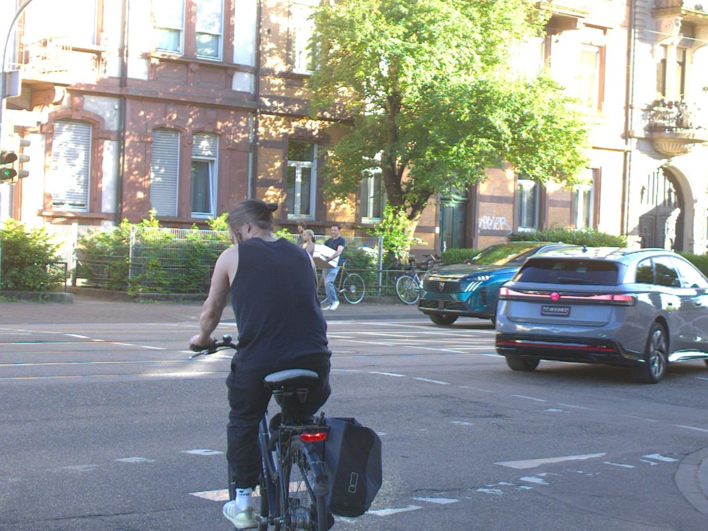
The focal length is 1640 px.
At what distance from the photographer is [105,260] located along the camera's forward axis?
113 feet

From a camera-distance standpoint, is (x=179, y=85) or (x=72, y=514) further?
(x=179, y=85)

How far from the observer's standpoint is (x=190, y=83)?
126 feet

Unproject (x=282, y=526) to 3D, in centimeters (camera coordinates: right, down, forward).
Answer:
(-33, 118, 749)

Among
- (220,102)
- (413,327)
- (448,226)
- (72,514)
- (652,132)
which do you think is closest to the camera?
(72,514)

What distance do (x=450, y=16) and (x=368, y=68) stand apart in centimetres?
232

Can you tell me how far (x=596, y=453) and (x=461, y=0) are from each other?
83.2 ft

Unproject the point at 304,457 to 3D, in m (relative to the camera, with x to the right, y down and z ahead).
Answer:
(-0.20, 0.78, 6.70)

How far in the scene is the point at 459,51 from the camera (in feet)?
122

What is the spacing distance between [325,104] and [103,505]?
30978mm

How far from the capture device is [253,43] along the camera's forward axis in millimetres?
39682

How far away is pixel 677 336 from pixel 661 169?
32631 millimetres

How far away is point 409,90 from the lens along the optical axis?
124 ft

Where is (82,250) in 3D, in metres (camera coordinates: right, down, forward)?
(-6.08, -0.33, 36.71)

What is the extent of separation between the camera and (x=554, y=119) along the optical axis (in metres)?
36.6

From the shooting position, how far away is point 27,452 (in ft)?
36.4

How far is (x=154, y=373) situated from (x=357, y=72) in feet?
74.5

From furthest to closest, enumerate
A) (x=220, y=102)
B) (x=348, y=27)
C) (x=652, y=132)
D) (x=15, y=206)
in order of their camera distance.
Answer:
(x=652, y=132) → (x=220, y=102) → (x=348, y=27) → (x=15, y=206)

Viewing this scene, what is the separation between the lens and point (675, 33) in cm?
5068

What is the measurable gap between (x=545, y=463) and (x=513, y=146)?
87.5 ft

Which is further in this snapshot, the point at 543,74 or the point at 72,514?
the point at 543,74

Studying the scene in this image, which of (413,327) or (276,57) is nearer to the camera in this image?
(413,327)

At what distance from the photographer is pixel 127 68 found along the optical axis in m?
37.4
